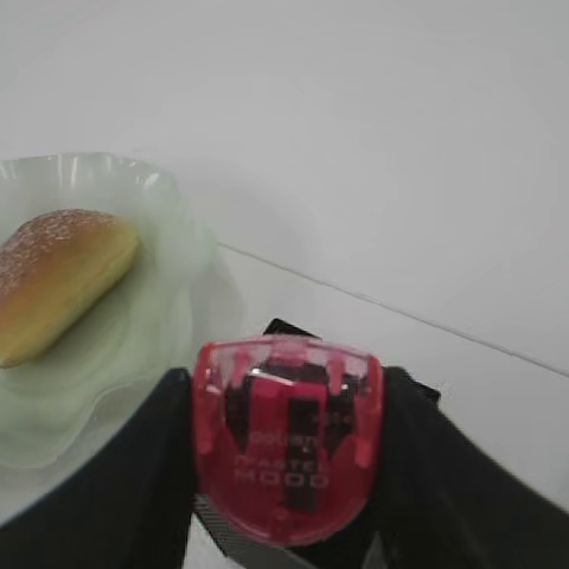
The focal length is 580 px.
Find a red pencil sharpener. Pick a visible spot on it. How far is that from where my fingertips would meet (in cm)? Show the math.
Where the fingertips would meet: pixel (281, 384), depth ≈ 12.1 cm
Red pencil sharpener: pixel (287, 436), depth ≈ 10.7 cm
Forward = object depth − fingertip depth = 10.7 − 12.1 = -1.4 cm
Right of the fingertips ≈ 0.1 cm
Down from the fingertips ≈ 0.7 cm
Distance = √(forward² + right² + down²) = √((-1.4)² + 0.1² + 0.7²) = 1.6 cm
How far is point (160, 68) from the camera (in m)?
0.561
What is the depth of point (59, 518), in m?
0.069
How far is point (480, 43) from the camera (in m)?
0.533
